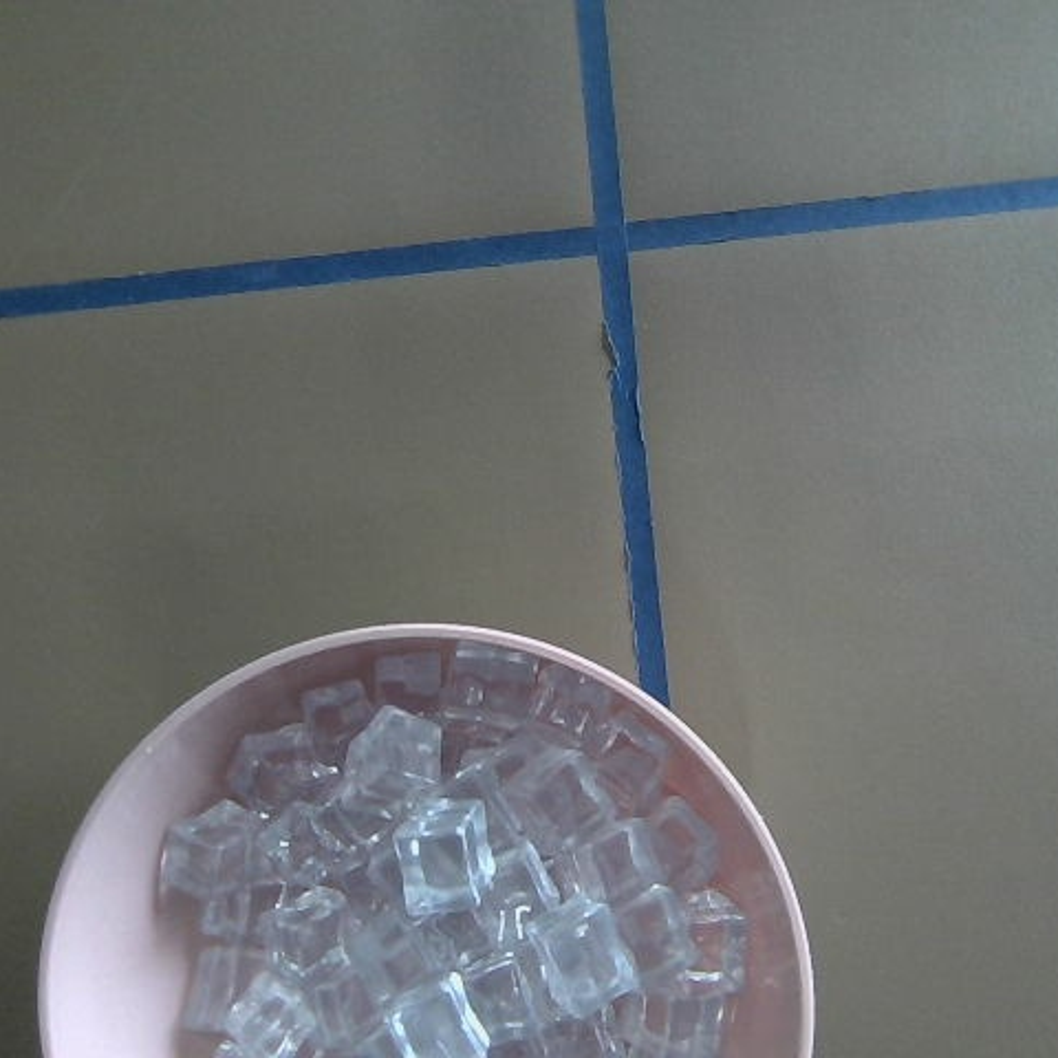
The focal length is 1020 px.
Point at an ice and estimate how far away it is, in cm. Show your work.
Position in the image: (446, 882)
Opposite edges: (433, 798), (454, 910)
Size in the image = √((454 − 433)² + (910 − 798)²) = 114 px
True size ≈ 3.1 cm
Depth = focal length × true size ÷ size in the image = 1020 × 3.1 ÷ 114 = 27.7 cm
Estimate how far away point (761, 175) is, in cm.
35.1
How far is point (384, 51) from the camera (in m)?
0.352
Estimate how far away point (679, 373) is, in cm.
35.5
